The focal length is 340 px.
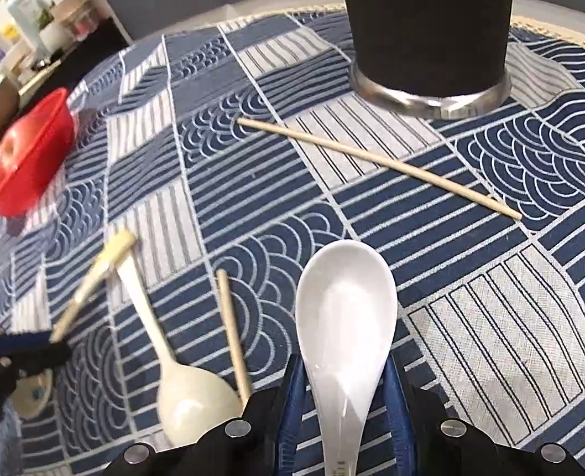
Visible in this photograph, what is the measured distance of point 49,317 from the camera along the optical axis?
0.21 meters

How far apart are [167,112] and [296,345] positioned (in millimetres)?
246

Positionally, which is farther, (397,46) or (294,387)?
(397,46)

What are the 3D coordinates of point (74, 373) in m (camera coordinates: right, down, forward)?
(-0.145, 0.080, 0.175)

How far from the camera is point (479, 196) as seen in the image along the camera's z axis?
14.7 centimetres

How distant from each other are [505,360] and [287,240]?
116mm

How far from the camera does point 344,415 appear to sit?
0.335 feet

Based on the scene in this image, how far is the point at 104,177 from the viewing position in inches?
10.44

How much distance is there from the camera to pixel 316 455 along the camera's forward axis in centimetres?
11.6

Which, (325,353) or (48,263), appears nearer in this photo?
(325,353)

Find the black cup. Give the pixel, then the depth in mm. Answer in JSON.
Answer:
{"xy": [429, 1], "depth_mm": 131}

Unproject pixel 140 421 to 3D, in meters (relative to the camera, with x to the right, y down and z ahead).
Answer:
(-0.082, 0.091, 0.145)

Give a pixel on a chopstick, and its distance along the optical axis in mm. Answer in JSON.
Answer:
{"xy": [379, 161], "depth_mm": 177}

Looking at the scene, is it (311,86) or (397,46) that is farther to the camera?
(311,86)

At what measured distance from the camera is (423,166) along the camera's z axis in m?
0.17

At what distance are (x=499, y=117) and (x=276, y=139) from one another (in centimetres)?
14.3

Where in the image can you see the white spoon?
(346,332)

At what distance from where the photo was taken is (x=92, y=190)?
10.33 inches

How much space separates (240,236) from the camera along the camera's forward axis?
0.18m

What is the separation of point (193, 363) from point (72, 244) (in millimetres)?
166
